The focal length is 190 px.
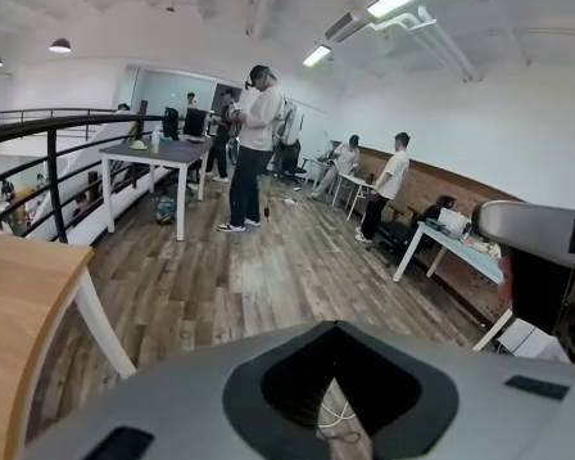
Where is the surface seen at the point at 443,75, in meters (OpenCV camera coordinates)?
(2.190, -2.402, 1.832)

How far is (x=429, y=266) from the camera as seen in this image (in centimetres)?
213.3

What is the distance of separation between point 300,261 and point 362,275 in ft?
2.199

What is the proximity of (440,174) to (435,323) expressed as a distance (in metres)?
1.912

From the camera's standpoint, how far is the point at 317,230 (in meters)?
2.688

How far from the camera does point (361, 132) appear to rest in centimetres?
371.5

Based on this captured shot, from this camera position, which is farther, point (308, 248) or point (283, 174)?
point (283, 174)

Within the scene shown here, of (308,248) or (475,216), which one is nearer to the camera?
(475,216)

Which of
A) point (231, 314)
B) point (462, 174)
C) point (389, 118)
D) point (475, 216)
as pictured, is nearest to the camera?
point (475, 216)

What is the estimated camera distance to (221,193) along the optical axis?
3113mm

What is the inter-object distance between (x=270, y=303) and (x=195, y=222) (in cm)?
131.3

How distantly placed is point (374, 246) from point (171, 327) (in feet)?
8.300

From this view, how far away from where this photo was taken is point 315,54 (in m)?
2.975

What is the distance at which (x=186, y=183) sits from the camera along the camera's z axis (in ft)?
9.523

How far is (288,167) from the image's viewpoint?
4.906 m

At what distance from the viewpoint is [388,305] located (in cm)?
153.9

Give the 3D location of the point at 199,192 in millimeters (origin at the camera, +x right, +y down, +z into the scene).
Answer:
(-1214, -510, 2638)

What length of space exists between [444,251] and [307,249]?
5.767ft

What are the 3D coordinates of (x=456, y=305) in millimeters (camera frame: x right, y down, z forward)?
(1896, 900, 1613)

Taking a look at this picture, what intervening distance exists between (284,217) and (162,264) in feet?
5.665

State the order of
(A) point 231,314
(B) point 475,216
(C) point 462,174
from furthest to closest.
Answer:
(C) point 462,174
(A) point 231,314
(B) point 475,216

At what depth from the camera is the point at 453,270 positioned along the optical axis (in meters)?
1.791

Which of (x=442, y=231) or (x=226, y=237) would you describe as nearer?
(x=442, y=231)
